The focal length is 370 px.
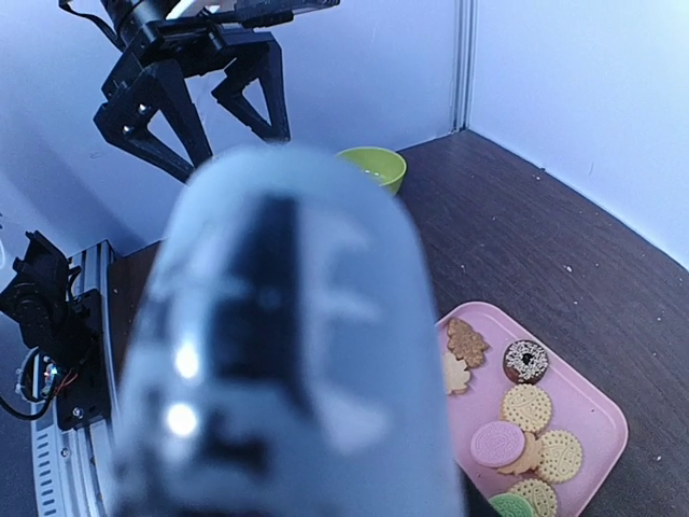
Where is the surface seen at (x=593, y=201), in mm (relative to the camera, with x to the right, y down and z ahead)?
(409, -90, 514)

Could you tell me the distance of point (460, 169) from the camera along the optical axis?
0.580 metres

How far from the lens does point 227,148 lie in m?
0.522

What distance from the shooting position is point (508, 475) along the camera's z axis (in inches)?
9.33

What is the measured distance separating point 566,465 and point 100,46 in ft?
2.236

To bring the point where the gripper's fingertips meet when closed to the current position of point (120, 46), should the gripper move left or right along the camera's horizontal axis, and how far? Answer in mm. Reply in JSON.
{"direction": "left", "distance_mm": 164}

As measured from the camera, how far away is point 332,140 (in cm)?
61.6

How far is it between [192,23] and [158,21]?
0.076ft

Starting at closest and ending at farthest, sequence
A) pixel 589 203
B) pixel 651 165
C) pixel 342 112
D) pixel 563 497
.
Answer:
pixel 563 497 < pixel 651 165 < pixel 589 203 < pixel 342 112

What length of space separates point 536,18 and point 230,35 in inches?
20.96

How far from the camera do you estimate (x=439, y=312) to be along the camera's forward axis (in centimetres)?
37.3

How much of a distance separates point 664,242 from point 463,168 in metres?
0.361

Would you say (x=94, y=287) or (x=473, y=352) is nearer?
(x=473, y=352)

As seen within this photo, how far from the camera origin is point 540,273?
0.401 m

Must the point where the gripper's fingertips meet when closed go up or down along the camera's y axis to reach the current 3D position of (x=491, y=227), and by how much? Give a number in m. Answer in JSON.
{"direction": "up", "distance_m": 0.092}

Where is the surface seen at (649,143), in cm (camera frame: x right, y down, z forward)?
(43.6, -16.3, 38.9)

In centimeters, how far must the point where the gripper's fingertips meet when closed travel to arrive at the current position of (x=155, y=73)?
18.3

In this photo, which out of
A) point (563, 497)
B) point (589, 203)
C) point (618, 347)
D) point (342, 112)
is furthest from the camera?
point (342, 112)

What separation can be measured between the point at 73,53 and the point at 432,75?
1.991 feet

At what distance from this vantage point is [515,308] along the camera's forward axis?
36.8cm

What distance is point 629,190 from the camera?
1.481 feet

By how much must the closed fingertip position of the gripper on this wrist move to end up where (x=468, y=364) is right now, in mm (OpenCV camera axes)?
(107, 45, 220)

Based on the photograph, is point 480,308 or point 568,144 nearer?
point 480,308

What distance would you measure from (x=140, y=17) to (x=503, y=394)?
40.3 cm

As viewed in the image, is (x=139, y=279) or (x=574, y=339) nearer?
(x=574, y=339)

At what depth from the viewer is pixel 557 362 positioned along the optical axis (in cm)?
30.3

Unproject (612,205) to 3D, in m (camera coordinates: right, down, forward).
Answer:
(0.432, -0.083, 0.492)
